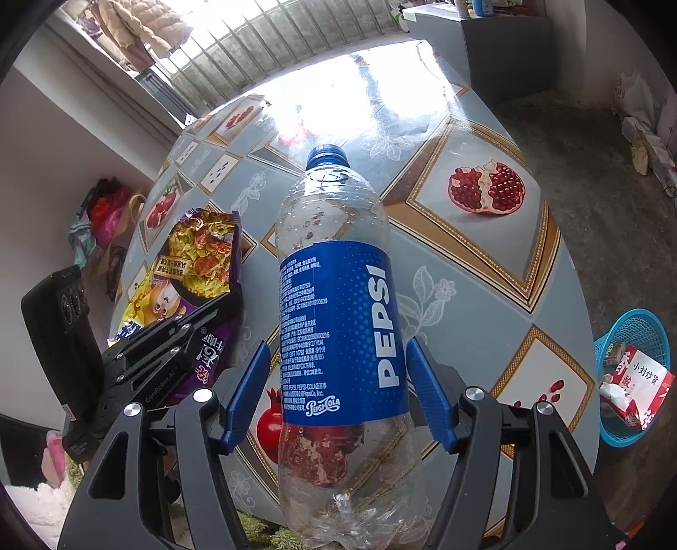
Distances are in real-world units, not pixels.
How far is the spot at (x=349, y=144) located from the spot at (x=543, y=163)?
around 0.808 metres

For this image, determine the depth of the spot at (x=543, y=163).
around 0.585 metres

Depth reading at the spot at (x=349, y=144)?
around 0.214 metres

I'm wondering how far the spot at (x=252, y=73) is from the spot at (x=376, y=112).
around 2.334 metres

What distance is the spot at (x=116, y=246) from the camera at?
around 0.898 metres

